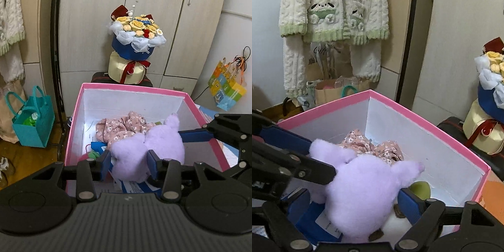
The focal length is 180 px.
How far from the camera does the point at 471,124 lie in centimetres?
61.3

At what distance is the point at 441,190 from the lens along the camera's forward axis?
0.241m

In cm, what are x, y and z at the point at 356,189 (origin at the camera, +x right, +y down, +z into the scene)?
(-1.6, 4.9, 13.5)

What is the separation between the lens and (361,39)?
35.24 inches

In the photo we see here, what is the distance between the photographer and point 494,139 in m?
0.554

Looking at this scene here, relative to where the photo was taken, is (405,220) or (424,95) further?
(424,95)

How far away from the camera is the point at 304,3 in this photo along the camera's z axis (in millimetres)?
608

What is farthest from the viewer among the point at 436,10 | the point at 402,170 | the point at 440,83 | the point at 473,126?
the point at 440,83

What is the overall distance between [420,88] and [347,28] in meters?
0.466

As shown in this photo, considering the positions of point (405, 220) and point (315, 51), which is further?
point (315, 51)

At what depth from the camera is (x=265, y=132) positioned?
14.1cm

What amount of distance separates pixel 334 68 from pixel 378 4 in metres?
0.685

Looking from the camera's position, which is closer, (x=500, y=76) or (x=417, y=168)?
(x=417, y=168)

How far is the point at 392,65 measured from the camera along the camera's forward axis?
1.088m

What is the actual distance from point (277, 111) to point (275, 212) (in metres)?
1.626

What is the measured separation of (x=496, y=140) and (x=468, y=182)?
1.524 ft

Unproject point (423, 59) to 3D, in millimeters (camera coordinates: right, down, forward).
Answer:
(226, -322, 828)

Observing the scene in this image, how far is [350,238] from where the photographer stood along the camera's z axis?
0.457 feet

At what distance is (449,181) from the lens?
227mm

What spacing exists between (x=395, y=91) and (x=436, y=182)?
957 mm

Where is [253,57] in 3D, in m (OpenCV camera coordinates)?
(-0.886, -0.549, 1.065)

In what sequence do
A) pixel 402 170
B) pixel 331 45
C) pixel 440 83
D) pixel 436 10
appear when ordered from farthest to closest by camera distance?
1. pixel 331 45
2. pixel 440 83
3. pixel 436 10
4. pixel 402 170

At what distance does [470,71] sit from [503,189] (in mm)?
554
